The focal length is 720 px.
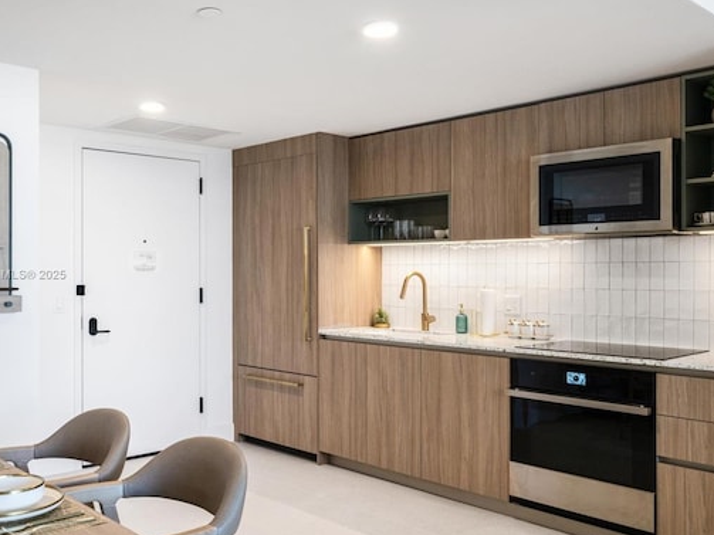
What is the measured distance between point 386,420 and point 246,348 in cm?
153

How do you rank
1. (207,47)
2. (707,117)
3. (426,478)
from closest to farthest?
(207,47) → (707,117) → (426,478)

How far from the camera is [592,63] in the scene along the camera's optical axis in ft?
11.1

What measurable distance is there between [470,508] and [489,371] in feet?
2.65

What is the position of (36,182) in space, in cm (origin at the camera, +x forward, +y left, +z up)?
(334, 151, 40)

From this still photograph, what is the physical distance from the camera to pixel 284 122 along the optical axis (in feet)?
15.4

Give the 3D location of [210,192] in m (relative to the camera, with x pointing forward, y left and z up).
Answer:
(5.63, 1.15, 0.59)

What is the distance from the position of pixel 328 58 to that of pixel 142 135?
2.31m

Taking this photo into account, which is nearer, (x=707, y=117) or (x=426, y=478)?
(x=707, y=117)

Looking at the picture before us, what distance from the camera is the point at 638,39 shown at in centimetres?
303

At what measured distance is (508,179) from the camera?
4.23 meters

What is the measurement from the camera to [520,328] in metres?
4.47

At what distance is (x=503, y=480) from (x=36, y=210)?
278cm

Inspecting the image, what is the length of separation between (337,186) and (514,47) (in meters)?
2.23

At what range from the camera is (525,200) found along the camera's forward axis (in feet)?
13.6

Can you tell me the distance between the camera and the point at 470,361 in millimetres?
4091

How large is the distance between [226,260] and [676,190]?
3.41 m

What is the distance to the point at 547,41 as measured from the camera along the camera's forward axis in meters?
3.05

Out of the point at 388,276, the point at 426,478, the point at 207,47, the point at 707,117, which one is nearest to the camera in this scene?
the point at 207,47

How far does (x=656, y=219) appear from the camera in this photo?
11.6 feet

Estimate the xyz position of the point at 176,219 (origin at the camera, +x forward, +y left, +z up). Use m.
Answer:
(5.41, 1.37, 0.37)

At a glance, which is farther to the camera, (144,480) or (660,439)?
(660,439)

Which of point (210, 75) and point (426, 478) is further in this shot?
point (426, 478)
